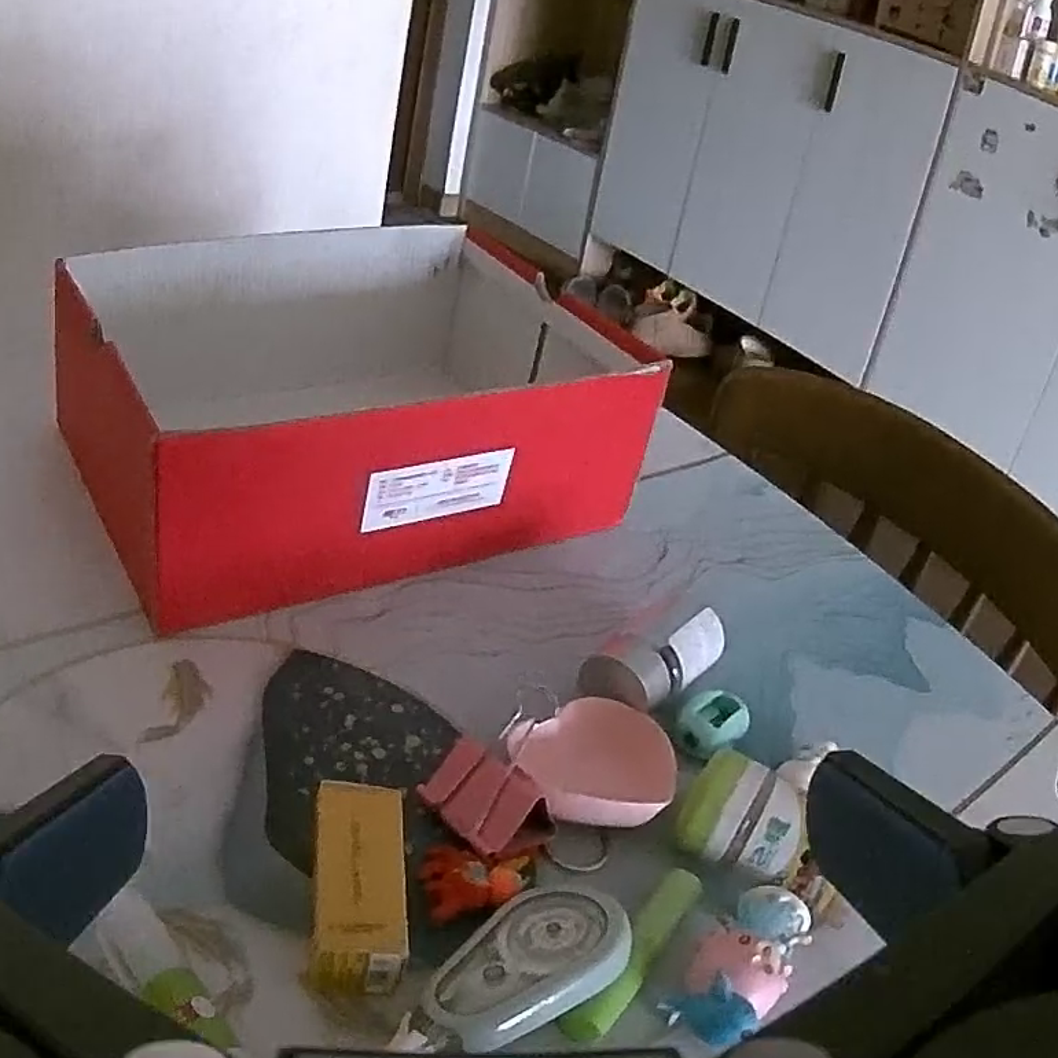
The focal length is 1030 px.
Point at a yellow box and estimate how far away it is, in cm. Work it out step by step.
Pixel: (360, 889)
Edges: (310, 888), (405, 891)
Span in pixels = √((405 − 310)² + (891 − 888)²) = 95 px
Real span ≈ 3.1 cm
Distance = focal length × real span ÷ span in pixels = 1030 × 3.1 ÷ 95 = 33.6 cm
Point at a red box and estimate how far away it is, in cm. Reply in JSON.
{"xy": [353, 456], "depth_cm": 43.6}
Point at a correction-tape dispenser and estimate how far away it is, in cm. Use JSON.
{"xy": [532, 965], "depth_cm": 31.2}
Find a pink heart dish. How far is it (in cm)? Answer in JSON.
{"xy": [608, 772], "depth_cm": 38.5}
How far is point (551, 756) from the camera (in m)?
0.385
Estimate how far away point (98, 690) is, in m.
0.410
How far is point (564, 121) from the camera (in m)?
2.813
